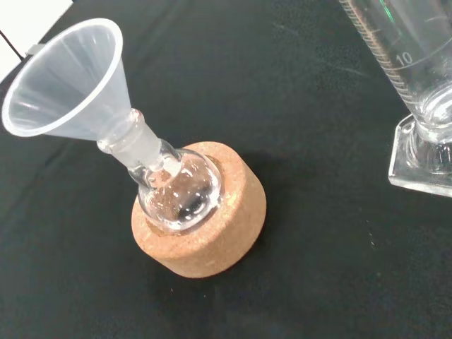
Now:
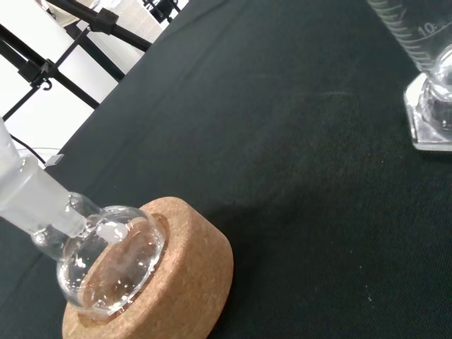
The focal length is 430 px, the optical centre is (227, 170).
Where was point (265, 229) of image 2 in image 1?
[291, 178]
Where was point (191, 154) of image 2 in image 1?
[211, 92]
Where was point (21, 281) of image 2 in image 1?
[35, 178]
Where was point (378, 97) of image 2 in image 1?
[388, 86]
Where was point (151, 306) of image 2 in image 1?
[220, 230]
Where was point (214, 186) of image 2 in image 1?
[239, 130]
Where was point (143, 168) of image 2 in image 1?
[157, 92]
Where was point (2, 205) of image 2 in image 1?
[121, 150]
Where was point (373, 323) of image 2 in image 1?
[375, 257]
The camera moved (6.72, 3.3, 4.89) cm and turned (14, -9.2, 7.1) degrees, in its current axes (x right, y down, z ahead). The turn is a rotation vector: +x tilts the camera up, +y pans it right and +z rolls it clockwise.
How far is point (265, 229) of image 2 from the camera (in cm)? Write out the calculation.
In image 1: (291, 178)
Lens distortion: small
Without the rotation = (291, 178) rotated by (-14, 9.2, -7.1) degrees = (375, 275)
Shift in x = 375 - 265 = 110 px
Pixels from centre = 375 - 227 = 148 px
Depth = (focal length * move right - pixels from centre * move ahead) / shift = (430 * 6.72 - 148 * 4.89) / 110 = (2889.6 - 723.72) / 110 = 2165.88 / 110 = 19.7 cm
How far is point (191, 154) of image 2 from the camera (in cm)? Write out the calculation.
In image 1: (211, 92)
Lens distortion: small
Without the rotation = (211, 92) rotated by (-14, 9.2, -7.1) degrees = (277, 196)
Shift in x = 277 - 191 = 86 px
Pixels from centre = 277 - 227 = 50 px
Depth = (focal length * move right - pixels from centre * move ahead) / shift = (430 * 6.72 - 50 * 4.89) / 86 = (2889.6 - 244.5) / 86 = 2645.1 / 86 = 30.8 cm
